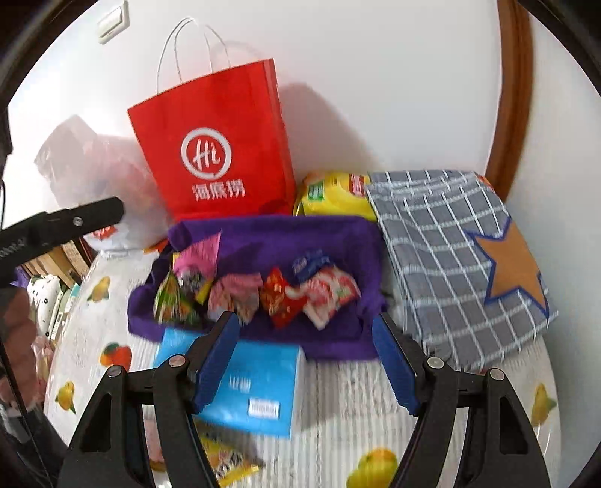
**Question:** Determine whether the spot at pixel (117, 176) is located at a distance greater than 6 inches from the camera. (yes/no)
**Answer:** Yes

**Question:** Determine whether the spot at pixel (283, 169) is located at a distance greater than 20 inches from the camera. (yes/no)
**Answer:** No

**Question:** Determine whether the spot at pixel (470, 227) is located at a distance greater than 30 inches from the camera. (yes/no)
**Answer:** No

**Question:** Determine whether the spot at pixel (210, 342) is located at a distance greater than 1.6 inches from the camera. (yes/no)
**Answer:** Yes

**Question:** Determine whether the spot at pixel (480, 232) is located at a distance greater than 30 inches from the camera. (yes/no)
**Answer:** No

**Question:** Determine whether the spot at pixel (308, 347) is located at a distance greater than 5.6 inches from the camera. (yes/no)
**Answer:** Yes

**Question:** how far away is the spot at pixel (292, 345) from the camera in this shot
**Answer:** Roughly 7.9 inches from the viewpoint.

**Question:** Based on this photo, what's the distance between the spot at pixel (480, 232) and the spot at pixel (283, 169)?
**Answer:** Roughly 13.0 inches in a straight line.

